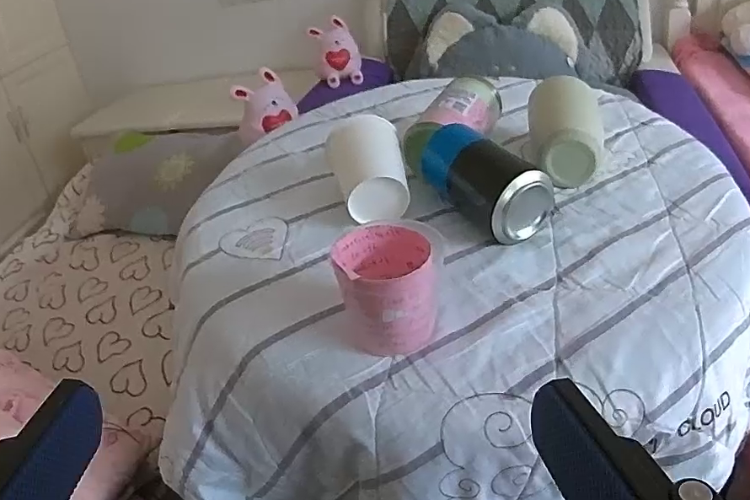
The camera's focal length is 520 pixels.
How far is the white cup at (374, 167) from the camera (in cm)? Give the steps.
Real size ~ 6.2 cm
Edges: (334, 177), (404, 160)
Apparent size = sqrt((404 - 334)**2 + (177 - 160)**2) = 72 px
Distance = focal length * real size / apparent size = 520 * 6.2 / 72 = 44.8 cm
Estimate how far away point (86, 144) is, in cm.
175.4
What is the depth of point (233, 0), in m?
1.642
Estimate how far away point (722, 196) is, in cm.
37.5
